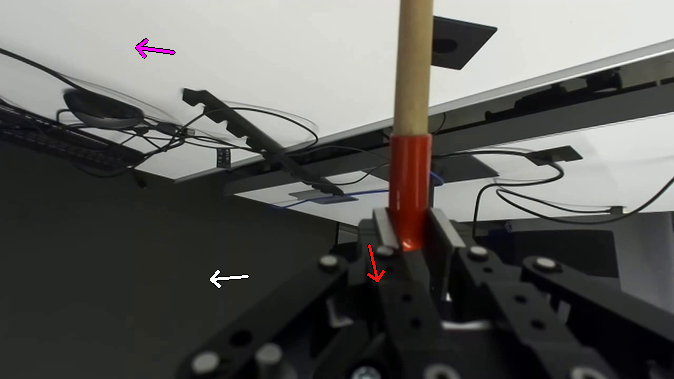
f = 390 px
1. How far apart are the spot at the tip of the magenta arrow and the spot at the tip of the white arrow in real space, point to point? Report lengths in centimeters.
~91.6 cm
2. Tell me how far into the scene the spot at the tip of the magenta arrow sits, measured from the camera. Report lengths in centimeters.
Roughly 47.7 cm from the viewpoint.
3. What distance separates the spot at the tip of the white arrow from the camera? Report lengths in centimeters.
Depth: 125.0 cm.
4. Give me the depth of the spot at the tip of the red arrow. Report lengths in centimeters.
It's 11.3 cm away.
